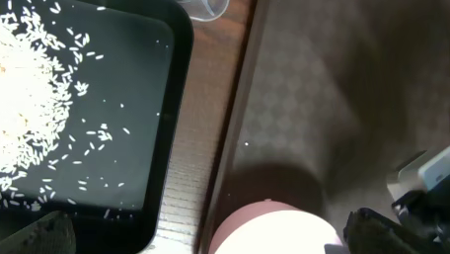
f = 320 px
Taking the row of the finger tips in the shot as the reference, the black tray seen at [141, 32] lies above it.
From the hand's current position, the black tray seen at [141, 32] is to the left.
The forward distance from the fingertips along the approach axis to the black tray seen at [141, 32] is 7.1 inches.
